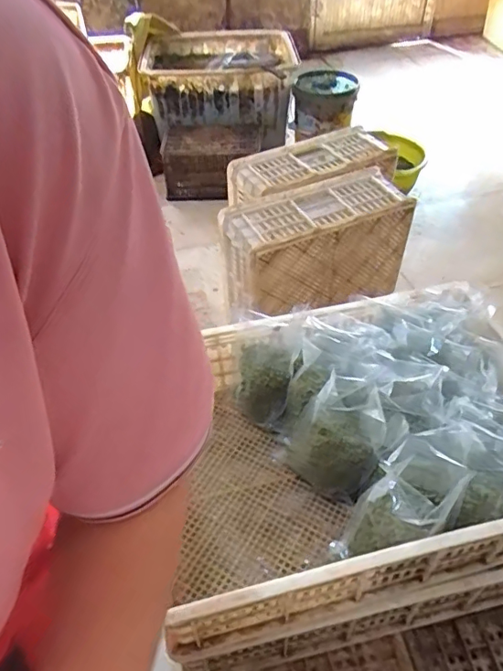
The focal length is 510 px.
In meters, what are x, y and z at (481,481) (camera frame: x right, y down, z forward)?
(0.306, 0.194, 0.681)

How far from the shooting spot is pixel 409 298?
2.954ft

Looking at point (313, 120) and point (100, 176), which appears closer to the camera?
point (100, 176)

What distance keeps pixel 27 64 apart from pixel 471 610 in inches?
39.00

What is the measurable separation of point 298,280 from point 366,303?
1.013 ft

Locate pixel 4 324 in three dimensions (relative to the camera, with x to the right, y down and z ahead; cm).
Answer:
(-8.0, -0.3, 16.8)

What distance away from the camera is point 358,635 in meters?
0.83

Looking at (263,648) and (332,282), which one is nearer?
(263,648)

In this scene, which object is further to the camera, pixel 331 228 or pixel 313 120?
pixel 313 120

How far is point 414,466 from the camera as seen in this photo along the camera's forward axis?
0.74 metres

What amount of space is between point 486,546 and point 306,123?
1.88 m

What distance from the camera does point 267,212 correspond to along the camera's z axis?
3.694 feet

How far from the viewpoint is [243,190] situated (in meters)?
1.26

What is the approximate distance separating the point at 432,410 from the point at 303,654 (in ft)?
1.45

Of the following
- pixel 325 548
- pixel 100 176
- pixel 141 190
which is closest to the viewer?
pixel 100 176

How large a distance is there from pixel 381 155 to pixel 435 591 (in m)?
1.02

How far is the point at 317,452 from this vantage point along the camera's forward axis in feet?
2.62

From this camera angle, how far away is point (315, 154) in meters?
1.31

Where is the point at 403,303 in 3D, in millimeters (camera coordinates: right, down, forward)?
(267, -57, 898)

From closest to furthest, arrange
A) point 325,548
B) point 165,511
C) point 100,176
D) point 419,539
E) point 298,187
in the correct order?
point 100,176 < point 165,511 < point 419,539 < point 325,548 < point 298,187

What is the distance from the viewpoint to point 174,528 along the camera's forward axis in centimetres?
30.0

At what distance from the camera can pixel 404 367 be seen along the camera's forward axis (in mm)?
810

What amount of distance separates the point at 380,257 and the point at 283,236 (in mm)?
319
